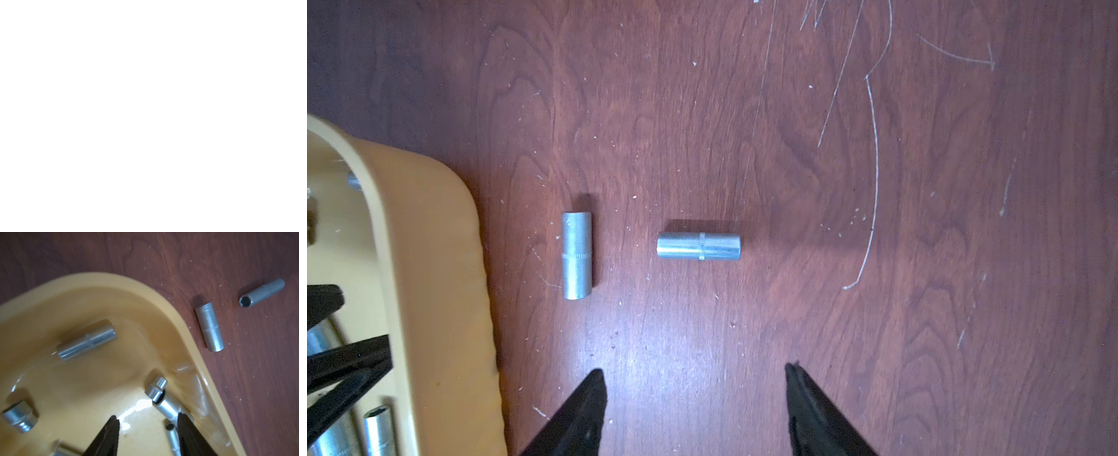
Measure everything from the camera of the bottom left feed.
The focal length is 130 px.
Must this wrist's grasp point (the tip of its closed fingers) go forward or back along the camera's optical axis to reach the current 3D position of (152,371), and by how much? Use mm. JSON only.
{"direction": "forward", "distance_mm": 40}

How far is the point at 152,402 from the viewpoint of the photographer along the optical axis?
0.430 feet

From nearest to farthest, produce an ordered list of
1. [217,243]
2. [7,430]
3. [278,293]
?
[7,430], [217,243], [278,293]

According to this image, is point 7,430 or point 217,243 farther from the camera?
point 217,243

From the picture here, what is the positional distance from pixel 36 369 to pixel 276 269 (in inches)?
10.97

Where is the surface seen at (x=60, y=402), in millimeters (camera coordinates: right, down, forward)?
(-85, 53, 118)

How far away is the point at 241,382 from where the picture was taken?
0.162m

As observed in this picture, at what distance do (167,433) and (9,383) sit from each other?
0.155m

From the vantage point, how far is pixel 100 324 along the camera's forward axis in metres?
0.118

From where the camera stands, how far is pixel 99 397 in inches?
4.97

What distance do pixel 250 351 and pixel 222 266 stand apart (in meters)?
0.103

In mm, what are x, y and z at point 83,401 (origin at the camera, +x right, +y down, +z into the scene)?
(-65, 54, 123)

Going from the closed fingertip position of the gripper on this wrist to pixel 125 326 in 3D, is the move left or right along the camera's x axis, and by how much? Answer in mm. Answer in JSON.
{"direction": "left", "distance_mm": 24}

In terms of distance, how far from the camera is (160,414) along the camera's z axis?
14.1cm

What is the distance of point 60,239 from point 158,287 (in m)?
0.094

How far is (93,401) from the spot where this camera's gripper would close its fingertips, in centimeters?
6.4

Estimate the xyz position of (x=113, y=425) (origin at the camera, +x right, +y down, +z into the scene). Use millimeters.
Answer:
(-23, 47, 77)

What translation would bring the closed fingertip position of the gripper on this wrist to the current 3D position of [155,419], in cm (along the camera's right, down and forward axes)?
(0.7, 2.8, 4.7)

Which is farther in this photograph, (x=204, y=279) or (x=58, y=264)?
(x=204, y=279)

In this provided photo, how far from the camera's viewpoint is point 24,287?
0.108 meters

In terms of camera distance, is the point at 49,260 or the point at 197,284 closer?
the point at 49,260

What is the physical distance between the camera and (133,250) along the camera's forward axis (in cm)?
12.2

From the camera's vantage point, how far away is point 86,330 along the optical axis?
11.6 cm

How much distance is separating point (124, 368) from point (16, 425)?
0.096 metres

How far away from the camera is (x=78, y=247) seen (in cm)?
11.3

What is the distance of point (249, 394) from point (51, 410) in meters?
0.231

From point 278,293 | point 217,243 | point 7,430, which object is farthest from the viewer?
point 278,293
